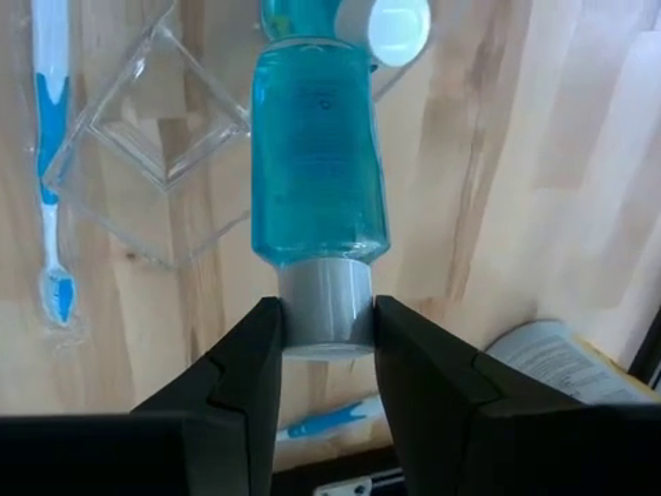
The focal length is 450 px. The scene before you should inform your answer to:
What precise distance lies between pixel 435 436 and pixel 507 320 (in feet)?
1.034

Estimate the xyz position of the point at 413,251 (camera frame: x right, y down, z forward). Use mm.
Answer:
(54, 2, 300)

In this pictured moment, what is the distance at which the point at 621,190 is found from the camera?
33.9 cm

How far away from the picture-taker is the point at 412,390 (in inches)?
3.20

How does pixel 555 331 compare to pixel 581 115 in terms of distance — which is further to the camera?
pixel 555 331

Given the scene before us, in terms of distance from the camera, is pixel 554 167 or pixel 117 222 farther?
pixel 554 167

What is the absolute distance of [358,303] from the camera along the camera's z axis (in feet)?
0.333

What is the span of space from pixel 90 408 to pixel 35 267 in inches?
4.09

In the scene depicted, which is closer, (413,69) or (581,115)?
(413,69)

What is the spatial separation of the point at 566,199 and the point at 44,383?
0.359 m

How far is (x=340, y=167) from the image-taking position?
109 millimetres

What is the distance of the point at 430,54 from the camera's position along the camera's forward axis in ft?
0.793

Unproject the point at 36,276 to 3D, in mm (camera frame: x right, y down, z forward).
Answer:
(-154, 15, 222)

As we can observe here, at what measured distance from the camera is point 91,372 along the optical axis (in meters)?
0.259

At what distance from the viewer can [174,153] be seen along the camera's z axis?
0.720ft

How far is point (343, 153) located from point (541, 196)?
0.816ft

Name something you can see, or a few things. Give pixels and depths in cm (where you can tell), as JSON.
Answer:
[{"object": "small blue tube", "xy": [318, 153], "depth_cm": 10.9}, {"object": "clear plastic holder", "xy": [150, 131]}]

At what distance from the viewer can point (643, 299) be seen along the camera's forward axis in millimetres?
412
